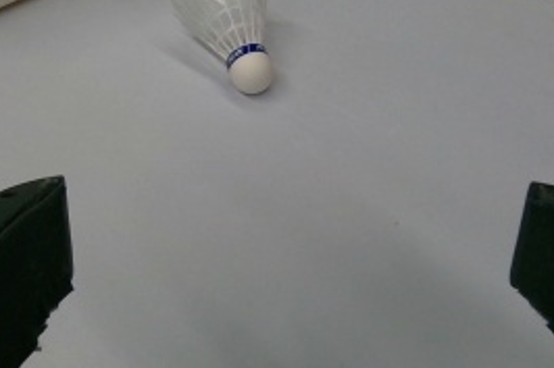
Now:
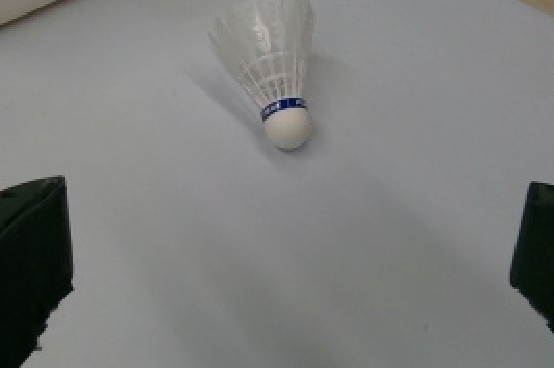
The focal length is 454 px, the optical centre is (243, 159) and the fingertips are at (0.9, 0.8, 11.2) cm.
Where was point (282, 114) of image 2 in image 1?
[245, 59]
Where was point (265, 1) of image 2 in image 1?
out of view
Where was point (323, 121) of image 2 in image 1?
[285, 71]
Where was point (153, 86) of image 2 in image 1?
[122, 57]
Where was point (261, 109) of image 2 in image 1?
[225, 60]
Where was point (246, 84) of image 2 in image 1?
[210, 40]
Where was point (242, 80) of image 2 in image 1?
[206, 38]
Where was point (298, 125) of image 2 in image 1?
[261, 69]
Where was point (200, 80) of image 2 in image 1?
[167, 49]
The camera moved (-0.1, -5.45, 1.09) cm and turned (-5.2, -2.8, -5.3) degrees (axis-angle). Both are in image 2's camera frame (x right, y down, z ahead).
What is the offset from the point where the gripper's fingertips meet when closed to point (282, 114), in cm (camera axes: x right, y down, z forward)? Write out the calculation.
In image 1: (245, 59)
Lens distortion: small
With the camera's turn undone = (245, 59) rotated by (5.2, 2.8, 5.3) degrees = (279, 16)
Parallax in y = 16 - 114 = -98 px
Pixels from centre = 16 - 159 = -143 px
Depth = (focal length * move down - pixels from centre * move ahead) / parallax = (454 * (-5.45) - (-143) * 1.09) / (-98) = (-2474.3 - (-155.87)) / (-98) = -2318.43 / (-98) = 23.7 cm
Right of the camera = (x - centre x) * depth / focal length = (282 - 243) * 23.7 / 454 = 2.0 cm
Down from the camera = (y - centre y) * depth / focal length = (114 - 159) * 23.7 / 454 = -2.3 cm
Offset = (right, down, depth) - fingertips = (2.0, -2.3, 23.7) - (0.9, 0.8, 11.2) = (1.1, -3.1, 12.5) cm
Between the fingers? no
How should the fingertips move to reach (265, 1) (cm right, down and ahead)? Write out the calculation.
In image 1: out of view, so can't triangulate
Depth ≈ 24.2 cm
Right of the camera = (x - centre x) * depth / focal length = (265 - 243) * 24.2 / 454 = 1.2 cm
Down from the camera = (y - centre y) * depth / focal length = (1 - 159) * 24.2 / 454 = -8.4 cm
Offset = (right, down, depth) - fingertips = (1.2, -8.4, 24.2) - (0.9, 0.8, 11.2) = (0.3, -9.2, 13.0) cm
Between the fingers? no
